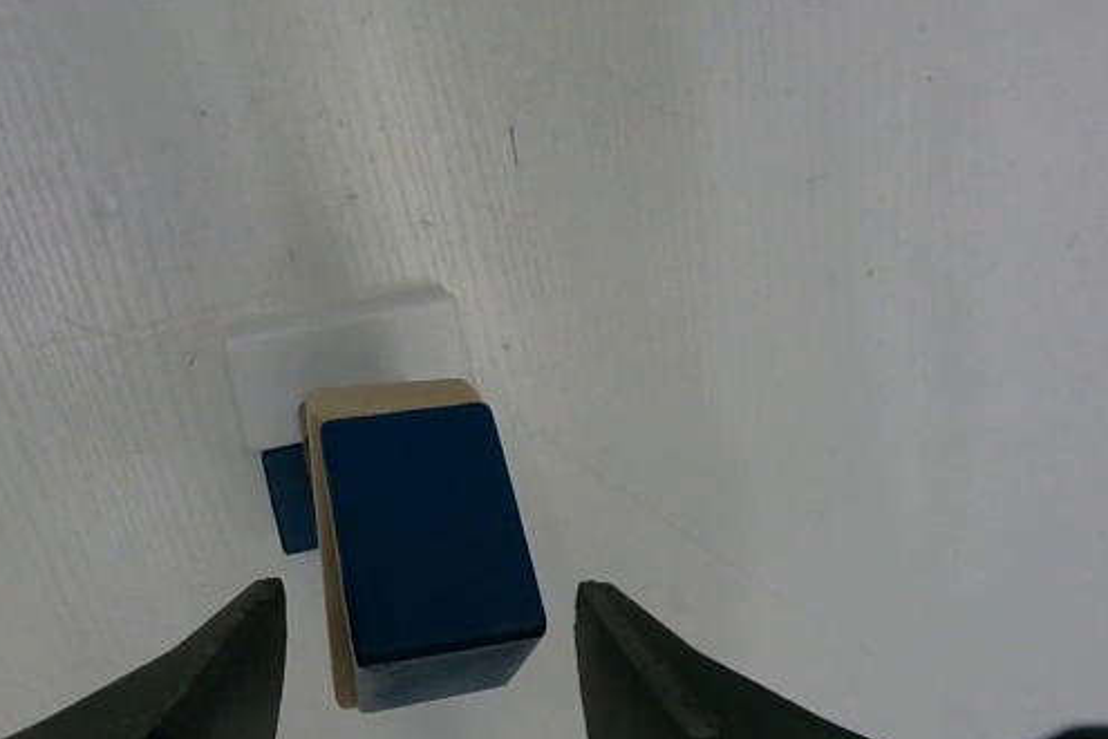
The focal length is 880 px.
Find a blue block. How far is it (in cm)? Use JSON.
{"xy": [437, 569], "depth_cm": 13.4}
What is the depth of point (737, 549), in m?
0.274
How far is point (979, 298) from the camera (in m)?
0.261
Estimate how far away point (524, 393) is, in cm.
24.2
